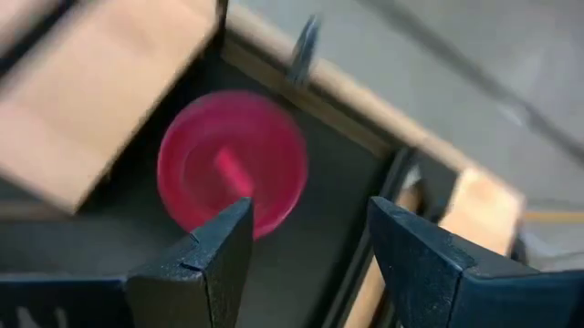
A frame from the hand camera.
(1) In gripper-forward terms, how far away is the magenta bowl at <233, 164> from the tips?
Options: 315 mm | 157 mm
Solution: 157 mm
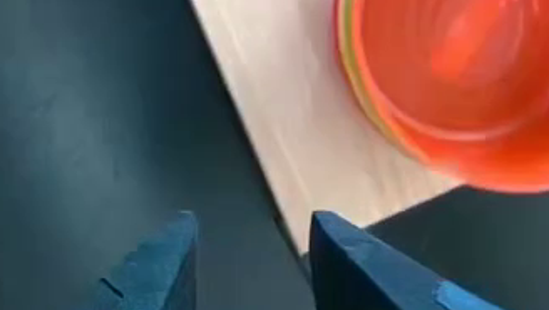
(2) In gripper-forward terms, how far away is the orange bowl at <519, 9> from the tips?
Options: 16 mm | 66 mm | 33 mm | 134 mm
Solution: 134 mm
